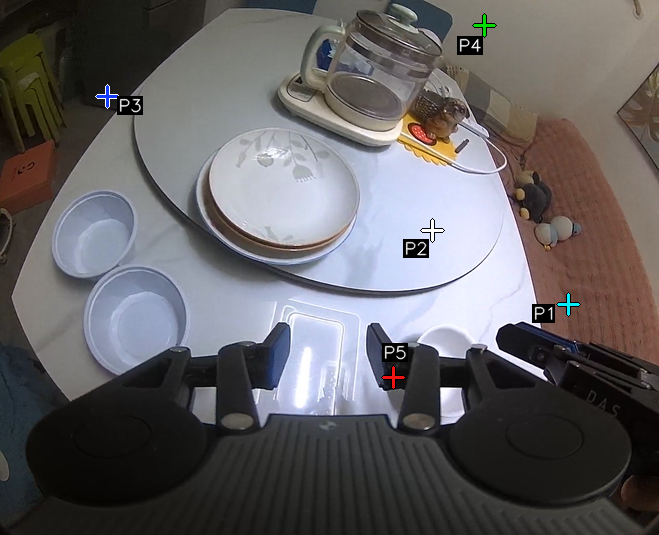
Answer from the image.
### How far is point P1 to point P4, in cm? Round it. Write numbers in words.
One hundred fifty-nine centimetres.

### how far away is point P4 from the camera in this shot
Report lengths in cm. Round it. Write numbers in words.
One hundred twenty-three centimetres.

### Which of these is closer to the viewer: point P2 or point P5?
Point P5.

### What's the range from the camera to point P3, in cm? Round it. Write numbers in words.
One hundred twenty-four centimetres.

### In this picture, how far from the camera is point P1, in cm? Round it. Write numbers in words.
One hundred fifteen centimetres.

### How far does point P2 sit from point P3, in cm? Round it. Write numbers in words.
One hundred eighty-four centimetres.

